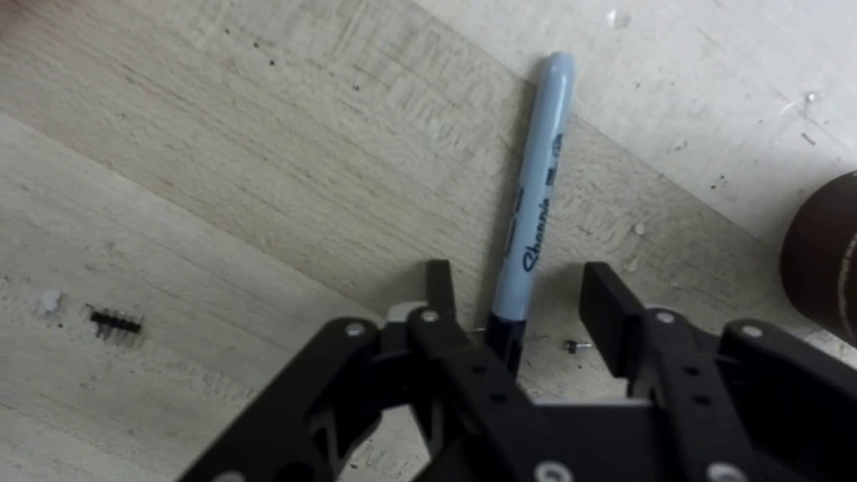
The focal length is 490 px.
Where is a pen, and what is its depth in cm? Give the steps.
Pixel: (507, 318)
Edges: (513, 208), (547, 215)
Size in the image = √((547 - 513)² + (215 - 208)²) = 35 px
Actual size ≈ 1.1 cm
Distance = focal length × actual size / size in the image = 490 × 1.1 / 35 = 15.4 cm
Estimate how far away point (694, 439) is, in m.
0.076
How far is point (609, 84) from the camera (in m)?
0.162
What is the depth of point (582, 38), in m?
0.158
